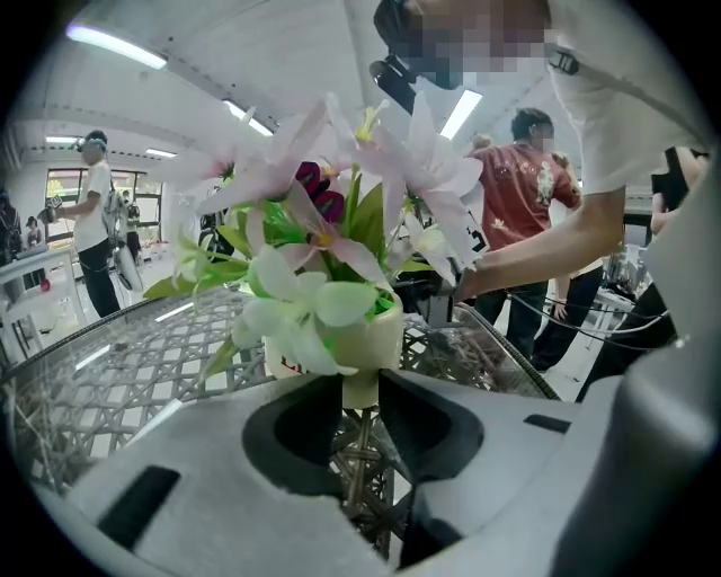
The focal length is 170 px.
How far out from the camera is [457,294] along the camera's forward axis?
226 mm

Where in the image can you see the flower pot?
(382, 339)
